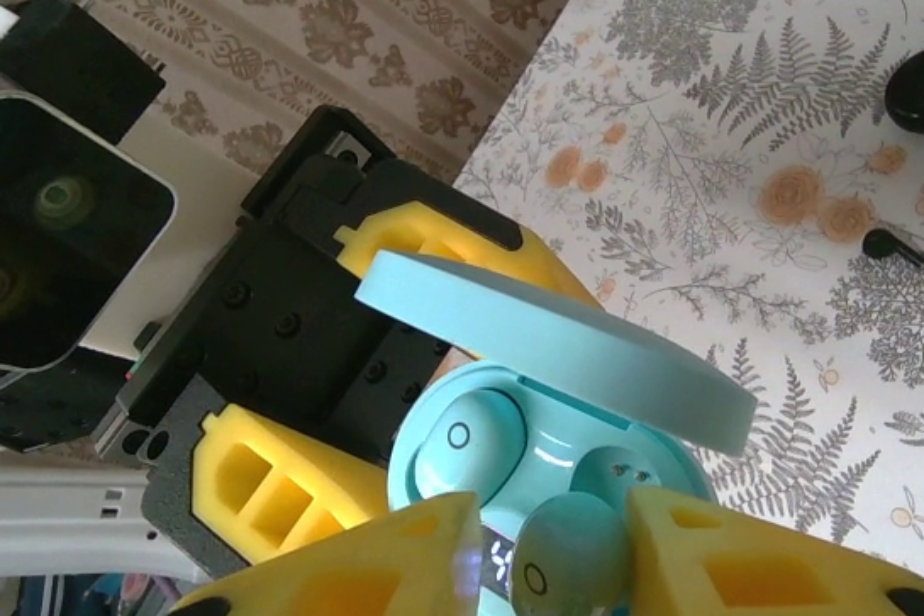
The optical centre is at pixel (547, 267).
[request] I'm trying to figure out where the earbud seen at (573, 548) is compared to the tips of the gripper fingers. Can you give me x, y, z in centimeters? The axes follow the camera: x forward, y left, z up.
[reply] -1.3, -0.2, 0.1
